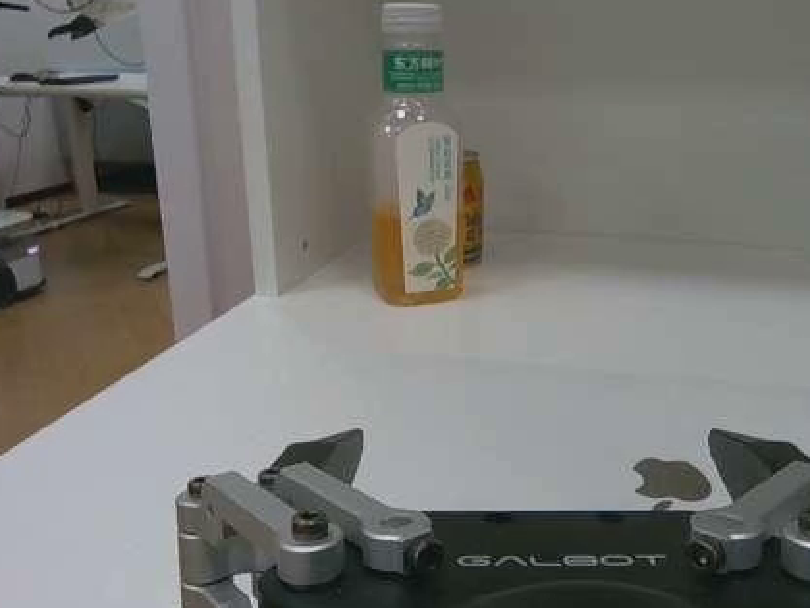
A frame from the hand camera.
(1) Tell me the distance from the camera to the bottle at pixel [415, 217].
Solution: 51.8 cm
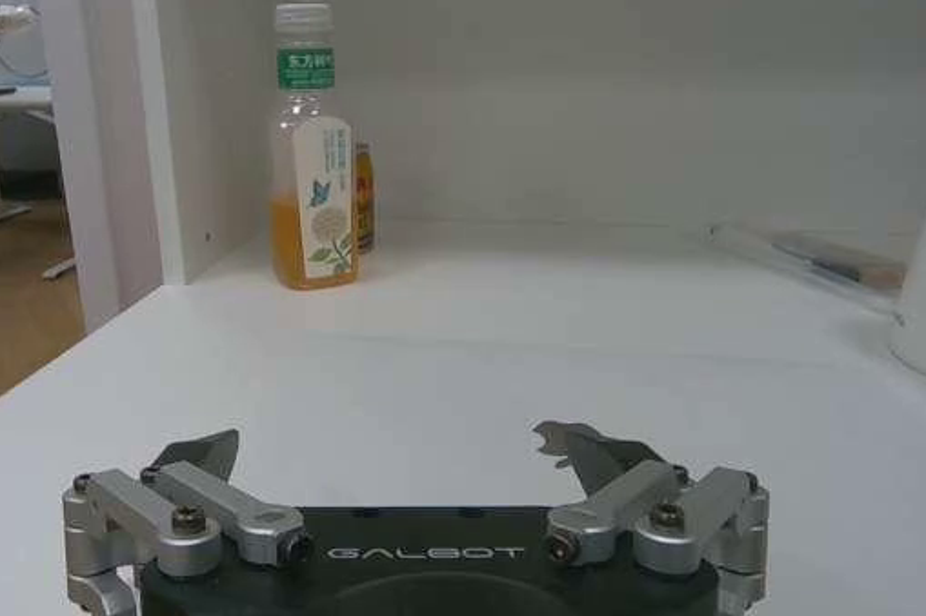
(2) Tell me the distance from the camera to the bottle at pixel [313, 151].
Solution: 50.8 cm
